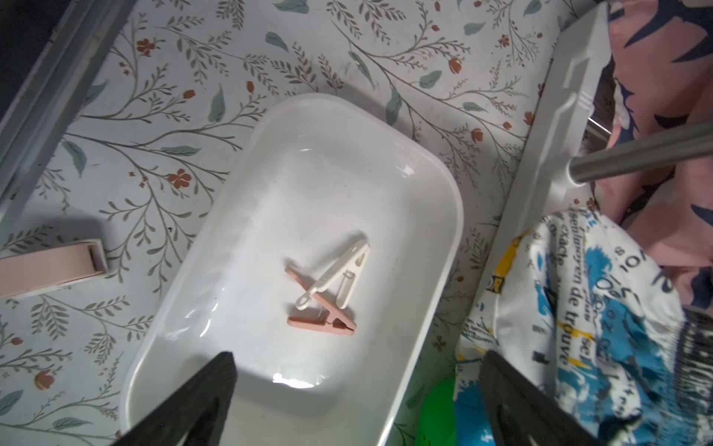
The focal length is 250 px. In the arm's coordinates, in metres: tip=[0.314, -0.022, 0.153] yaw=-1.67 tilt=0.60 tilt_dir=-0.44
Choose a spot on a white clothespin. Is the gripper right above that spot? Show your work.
White clothespin: pixel (335, 270)
Where the gripper would land: (324, 299)
Offset right in the image ~ 0.009 m
Offset up in the image ~ 0.023 m
Image right, in the arm's axes = (cos(yaw), sin(yaw)) = (cos(-1.67), sin(-1.67)) = (-0.099, -0.995)
Image up, in the arm's axes = (-sin(yaw), cos(yaw)) = (0.995, -0.099)
Move = offset right * image right + offset up * image up = 0.009 * (-0.099, -0.995) + 0.023 * (0.995, -0.099) = (0.022, -0.011) m
Target = tip + move = (0.314, -0.022) + (0.022, -0.011) = (0.336, -0.033) m
Distance to move = sqrt(0.022**2 + (-0.011)**2) = 0.025 m
Lined up (within 0.02 m)? 0.025 >= 0.02, so no
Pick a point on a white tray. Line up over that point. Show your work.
White tray: pixel (444, 185)
Where the gripper would land: (324, 299)
Offset right in the image ~ 0.087 m
Offset up in the image ~ 0.086 m
Image right, in the arm's axes = (cos(yaw), sin(yaw)) = (cos(-1.67), sin(-1.67)) = (-0.099, -0.995)
Image up, in the arm's axes = (-sin(yaw), cos(yaw)) = (0.995, -0.099)
Move = offset right * image right + offset up * image up = 0.087 * (-0.099, -0.995) + 0.086 * (0.995, -0.099) = (0.077, -0.095) m
Target = tip + move = (0.314, -0.022) + (0.077, -0.095) = (0.391, -0.117) m
Distance to move = sqrt(0.077**2 + (-0.095)**2) = 0.122 m
Already lined up (within 0.02 m)? 0.122 >= 0.02, so no
